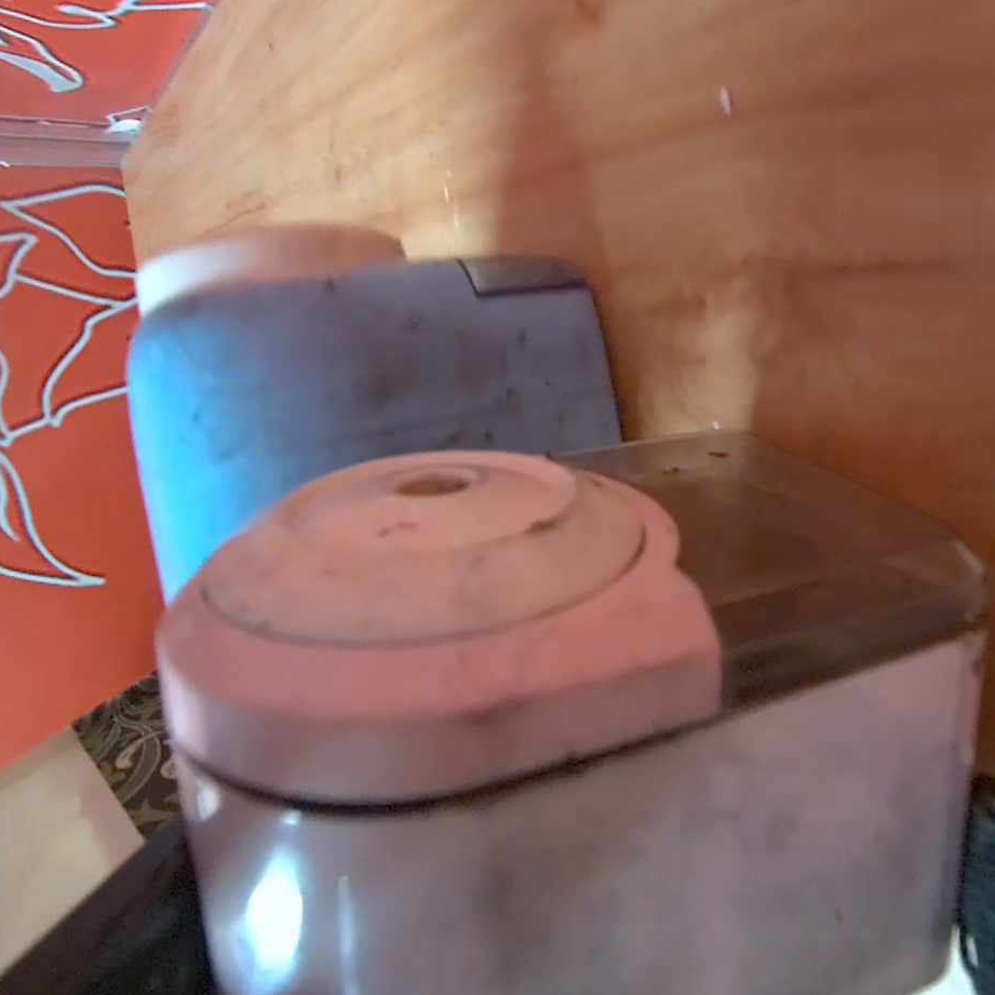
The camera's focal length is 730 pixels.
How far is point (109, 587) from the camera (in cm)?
75.1
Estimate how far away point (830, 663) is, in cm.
7.4
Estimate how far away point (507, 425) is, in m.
0.140
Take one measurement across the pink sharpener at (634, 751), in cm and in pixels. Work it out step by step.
Actual size ≈ 8.3 cm
Opposite edges: (178, 762), (973, 743)
Apparent size = √((973 - 178)² + (762 - 743)²) = 795 px
